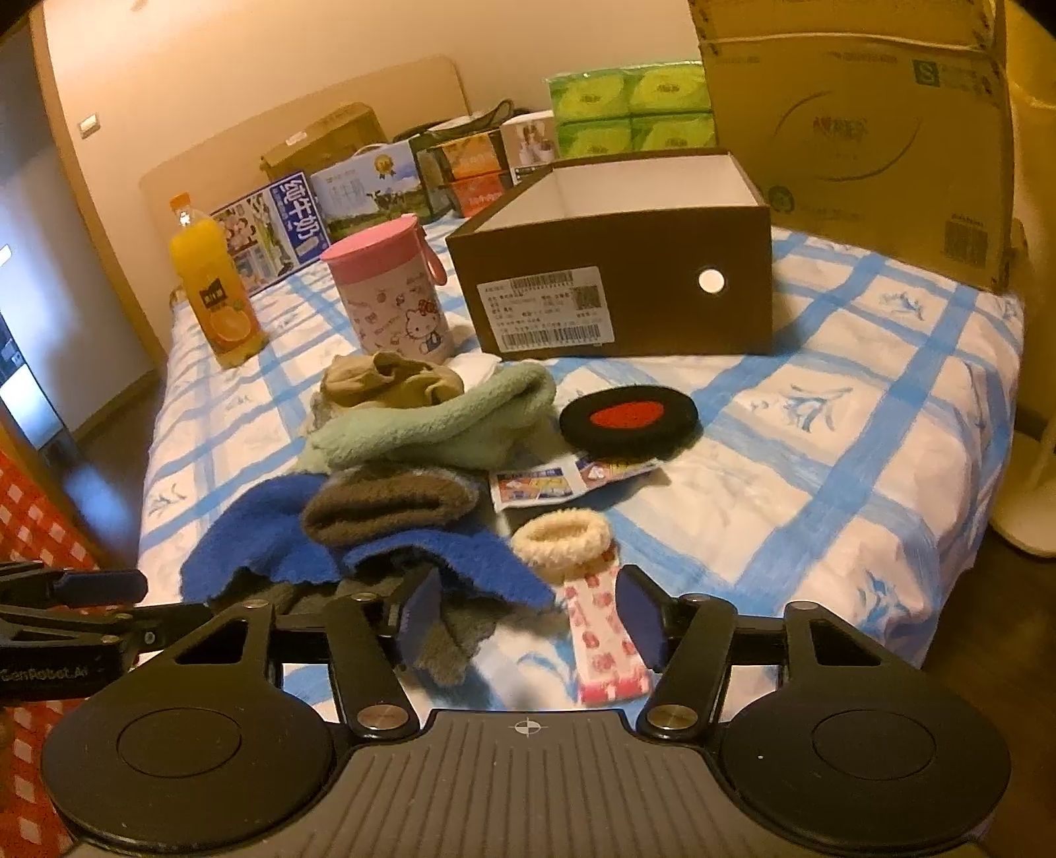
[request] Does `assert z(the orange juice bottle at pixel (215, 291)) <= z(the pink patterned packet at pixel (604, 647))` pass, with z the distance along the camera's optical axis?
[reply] no
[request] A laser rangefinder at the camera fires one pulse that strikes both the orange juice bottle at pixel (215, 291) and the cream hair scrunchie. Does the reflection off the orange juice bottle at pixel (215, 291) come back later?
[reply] yes
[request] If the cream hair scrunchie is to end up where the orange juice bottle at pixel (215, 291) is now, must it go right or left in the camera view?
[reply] left
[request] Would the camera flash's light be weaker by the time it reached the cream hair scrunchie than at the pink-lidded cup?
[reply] no
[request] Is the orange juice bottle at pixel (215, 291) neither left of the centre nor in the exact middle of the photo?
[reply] no
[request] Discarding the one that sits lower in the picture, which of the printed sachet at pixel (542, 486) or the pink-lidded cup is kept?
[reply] the pink-lidded cup
